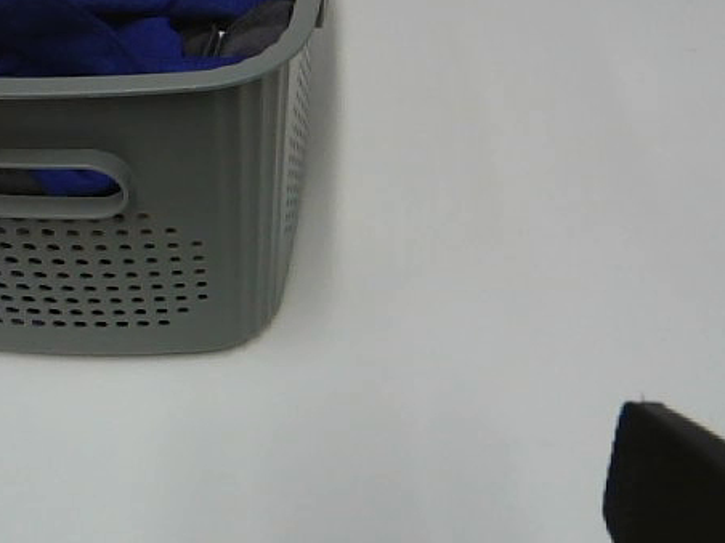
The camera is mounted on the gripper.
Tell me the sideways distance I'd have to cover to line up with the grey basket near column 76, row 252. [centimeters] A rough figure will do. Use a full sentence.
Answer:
The horizontal offset in the image from the tool tip to the grey basket near column 76, row 252 is 9 cm to the left.
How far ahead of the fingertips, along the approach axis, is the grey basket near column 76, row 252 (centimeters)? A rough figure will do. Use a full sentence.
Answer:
Measured along the approach axis, the fingertips are short of the grey basket near column 76, row 252 by 22 cm.
